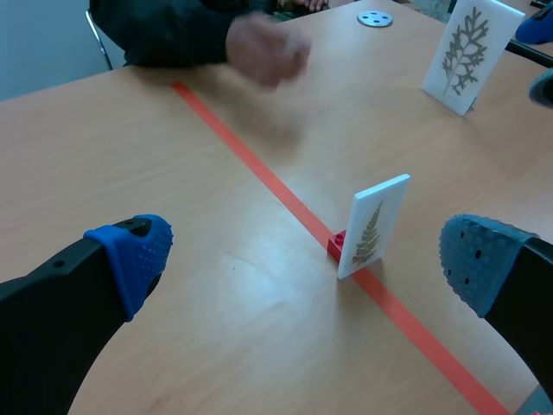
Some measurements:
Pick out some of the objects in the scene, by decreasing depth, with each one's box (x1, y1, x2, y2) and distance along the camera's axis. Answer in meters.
1. round metal disc: [358, 10, 393, 28], 0.689 m
2. white card with leaf: [422, 0, 524, 115], 0.448 m
3. red toy brick: [327, 230, 346, 262], 0.336 m
4. white card with leaf: [338, 175, 410, 279], 0.286 m
5. red tape strip: [172, 81, 509, 415], 0.271 m

